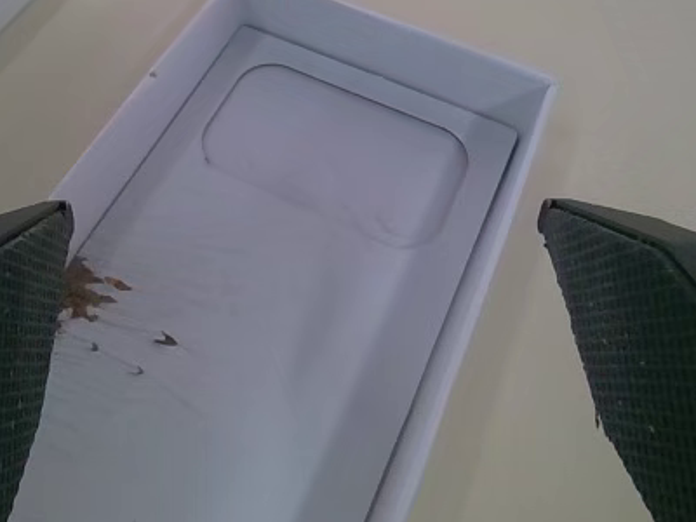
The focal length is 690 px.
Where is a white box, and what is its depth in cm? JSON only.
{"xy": [294, 202], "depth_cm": 19.7}
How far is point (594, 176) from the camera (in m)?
0.201
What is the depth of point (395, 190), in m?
0.199
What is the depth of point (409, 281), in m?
0.182
